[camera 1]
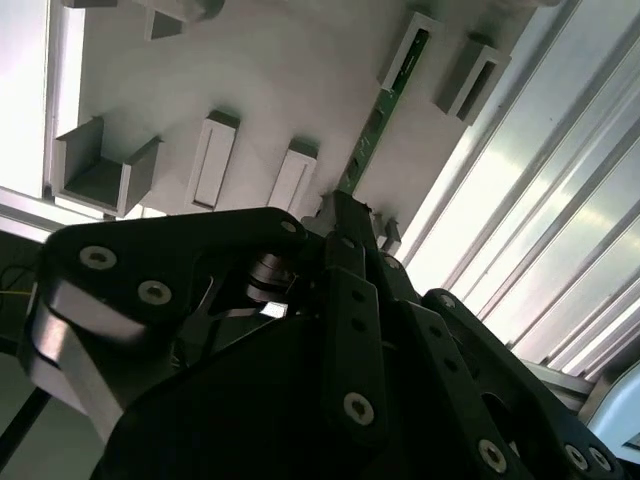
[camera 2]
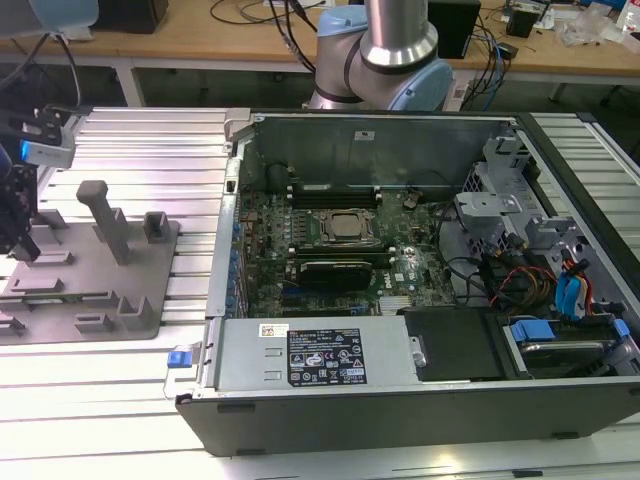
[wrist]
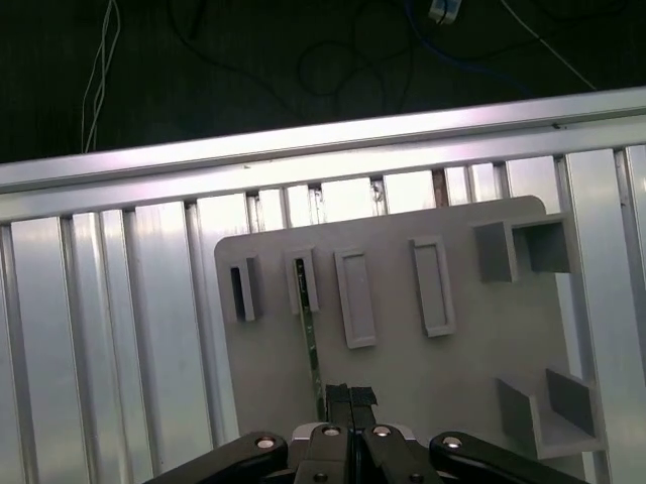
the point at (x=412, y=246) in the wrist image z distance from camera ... 24 centimeters
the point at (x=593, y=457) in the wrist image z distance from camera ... 25 centimeters
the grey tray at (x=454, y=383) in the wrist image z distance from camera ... 24 centimeters
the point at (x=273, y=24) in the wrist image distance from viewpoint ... 110 centimeters
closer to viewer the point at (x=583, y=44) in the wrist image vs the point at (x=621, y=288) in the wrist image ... the point at (x=621, y=288) in the wrist image
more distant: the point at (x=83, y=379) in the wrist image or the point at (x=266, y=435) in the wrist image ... the point at (x=83, y=379) in the wrist image
